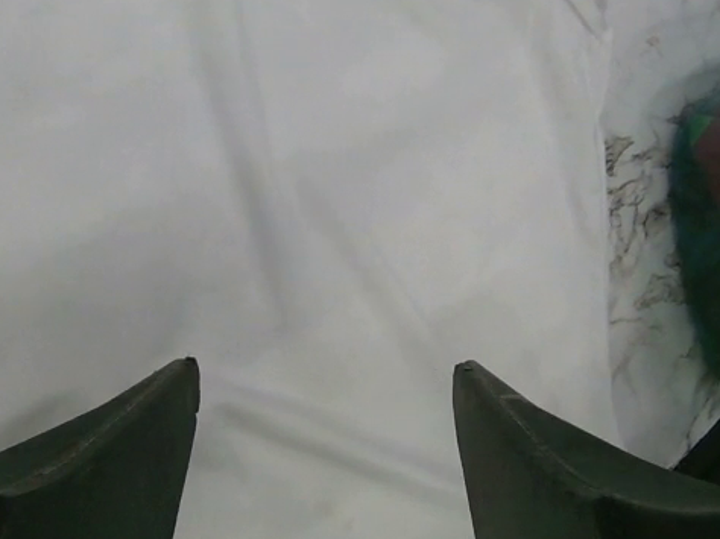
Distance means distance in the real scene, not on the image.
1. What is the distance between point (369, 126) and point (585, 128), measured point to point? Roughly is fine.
Roughly 0.15 m
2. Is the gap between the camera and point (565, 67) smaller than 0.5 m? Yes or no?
Yes
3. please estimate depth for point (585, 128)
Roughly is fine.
Roughly 0.34 m
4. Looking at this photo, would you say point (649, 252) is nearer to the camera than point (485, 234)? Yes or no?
No
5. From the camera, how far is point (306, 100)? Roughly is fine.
Roughly 0.25 m
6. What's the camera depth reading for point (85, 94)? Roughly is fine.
Roughly 0.20 m
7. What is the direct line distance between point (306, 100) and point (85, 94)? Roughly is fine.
Roughly 0.08 m
